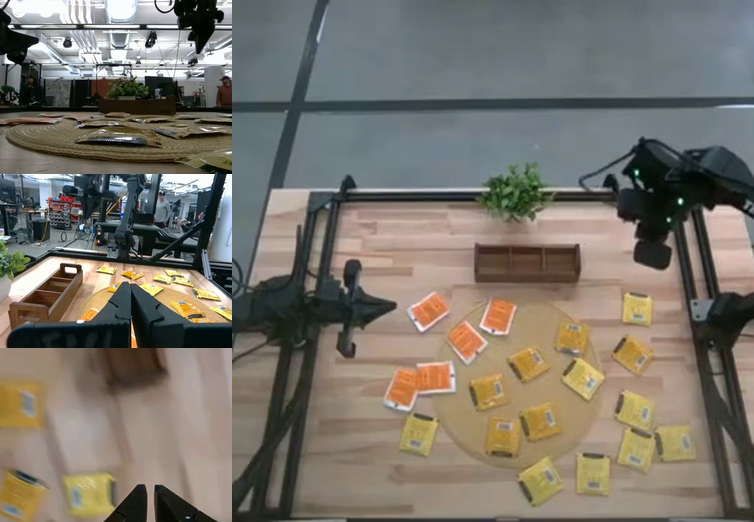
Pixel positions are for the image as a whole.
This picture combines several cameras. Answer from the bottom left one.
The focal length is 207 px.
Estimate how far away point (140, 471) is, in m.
0.317
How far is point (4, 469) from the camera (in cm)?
30.8
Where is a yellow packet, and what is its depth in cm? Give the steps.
Position in the image: (89, 493)
Endpoints: (66, 497), (113, 492)
Span in the image = sqrt((113 - 66)^2 + (497 - 492)^2) = 47 px
Real span ≈ 7.2 cm
Depth = focal length * real span / span in the image = 207 * 7.2 / 47 = 31.7 cm
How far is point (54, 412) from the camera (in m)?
0.298
